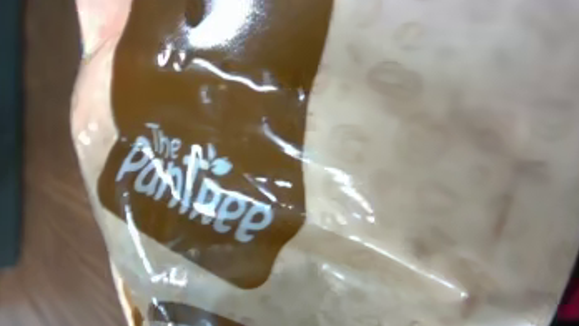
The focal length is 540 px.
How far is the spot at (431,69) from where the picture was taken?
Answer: 3.4 inches
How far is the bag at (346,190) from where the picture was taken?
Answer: 3.8 inches
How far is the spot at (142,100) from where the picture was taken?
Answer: 5.1 inches
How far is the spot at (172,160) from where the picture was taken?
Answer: 4.8 inches
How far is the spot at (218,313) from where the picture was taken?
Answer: 4.4 inches
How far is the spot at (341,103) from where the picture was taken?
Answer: 3.8 inches
